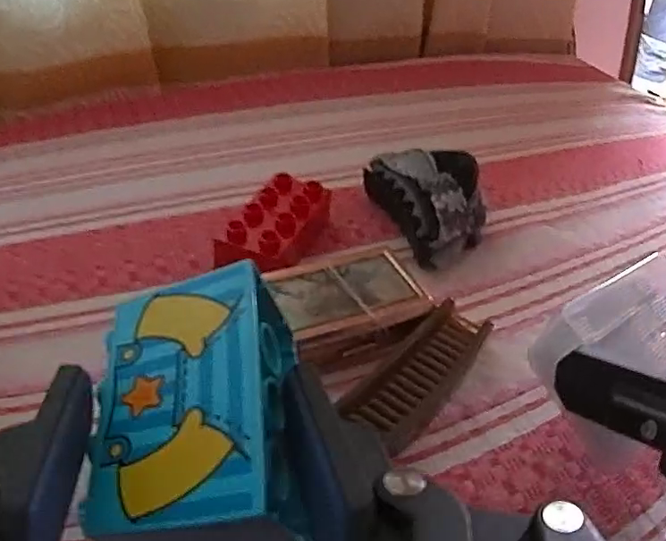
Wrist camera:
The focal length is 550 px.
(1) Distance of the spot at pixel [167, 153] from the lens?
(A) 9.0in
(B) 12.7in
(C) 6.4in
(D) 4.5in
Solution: B
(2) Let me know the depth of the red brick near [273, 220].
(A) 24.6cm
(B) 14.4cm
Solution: A
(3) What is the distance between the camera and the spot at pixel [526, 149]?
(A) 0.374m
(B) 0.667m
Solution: A
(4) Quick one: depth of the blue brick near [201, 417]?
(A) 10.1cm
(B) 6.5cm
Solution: A
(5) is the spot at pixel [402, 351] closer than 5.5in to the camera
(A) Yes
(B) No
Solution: B
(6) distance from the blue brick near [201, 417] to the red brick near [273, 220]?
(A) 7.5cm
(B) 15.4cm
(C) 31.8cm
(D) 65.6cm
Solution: B
